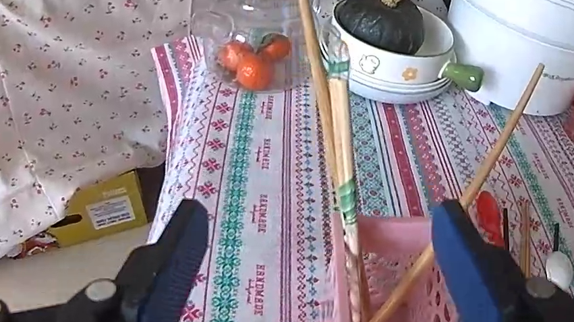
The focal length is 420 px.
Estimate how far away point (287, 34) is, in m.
0.515
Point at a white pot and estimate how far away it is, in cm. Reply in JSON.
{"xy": [506, 54], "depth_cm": 45.0}
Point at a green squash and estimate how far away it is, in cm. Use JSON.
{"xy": [383, 17], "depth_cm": 43.6}
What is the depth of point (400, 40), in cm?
43.8
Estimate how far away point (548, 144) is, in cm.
45.5
